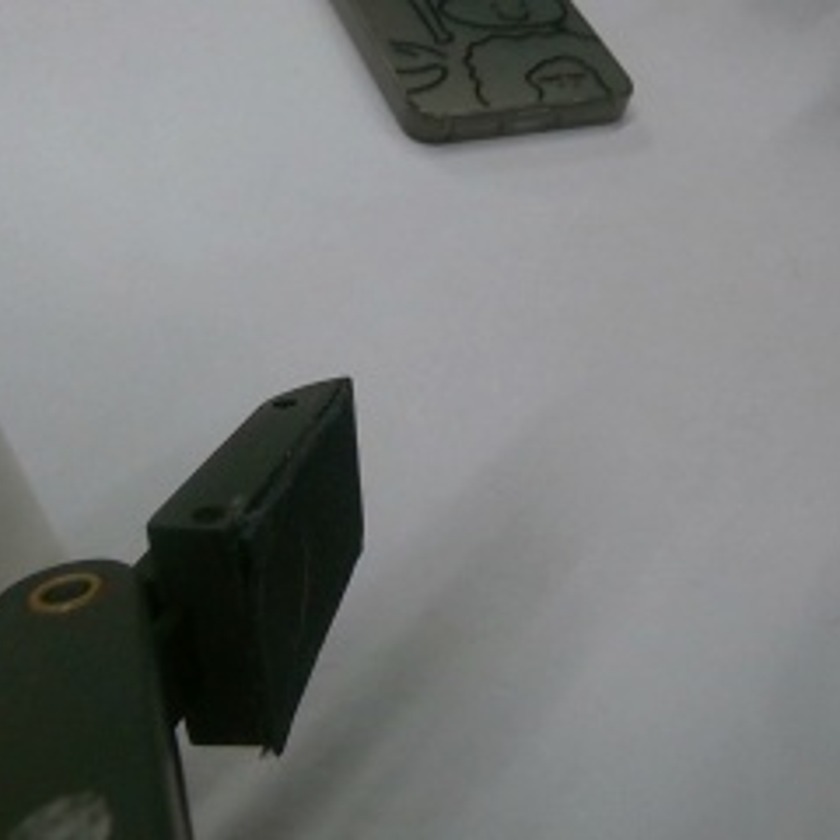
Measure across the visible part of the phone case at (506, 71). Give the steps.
Physical span ≈ 8.1 cm
Edges: (372, 71), (621, 71)
Span in the image = 621 − 372 = 249 px
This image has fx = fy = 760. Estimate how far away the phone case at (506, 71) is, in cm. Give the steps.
Distance = focal length × physical span / span in the image = 760 × 8.1 / 249 = 24.7 cm
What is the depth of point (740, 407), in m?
0.198
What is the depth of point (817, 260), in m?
0.238
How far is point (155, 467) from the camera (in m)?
0.155
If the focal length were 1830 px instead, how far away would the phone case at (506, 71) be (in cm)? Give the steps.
Distance = focal length × physical span / span in the image = 1830 × 8.1 / 249 = 59.5 cm
